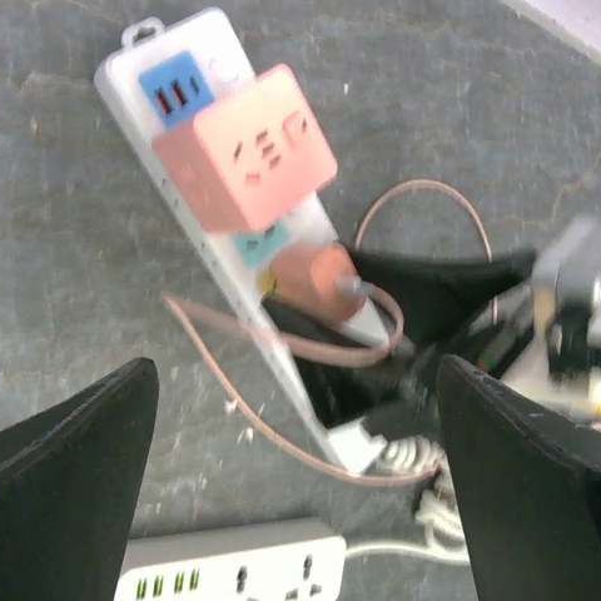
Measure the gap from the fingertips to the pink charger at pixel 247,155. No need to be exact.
0.13 meters
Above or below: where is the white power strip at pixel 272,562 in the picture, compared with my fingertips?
below
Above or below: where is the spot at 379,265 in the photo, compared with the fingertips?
above
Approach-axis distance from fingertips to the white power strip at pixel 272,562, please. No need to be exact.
0.01 meters
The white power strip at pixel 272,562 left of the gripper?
yes
